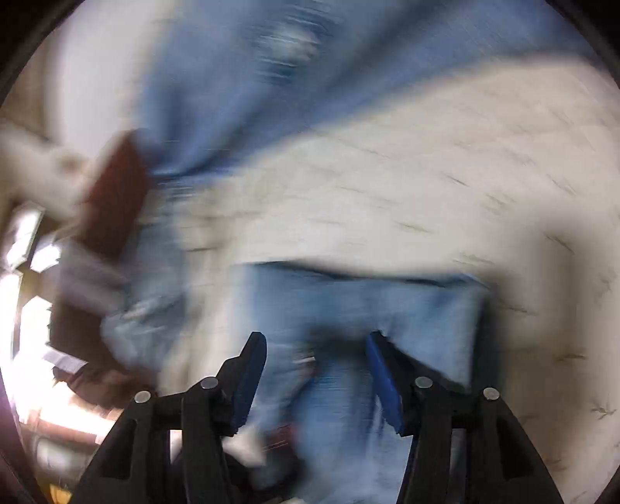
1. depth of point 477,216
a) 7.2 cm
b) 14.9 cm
b) 14.9 cm
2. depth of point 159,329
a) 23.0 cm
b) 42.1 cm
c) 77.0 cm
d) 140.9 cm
b) 42.1 cm
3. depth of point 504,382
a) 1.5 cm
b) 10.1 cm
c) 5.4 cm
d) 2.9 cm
b) 10.1 cm
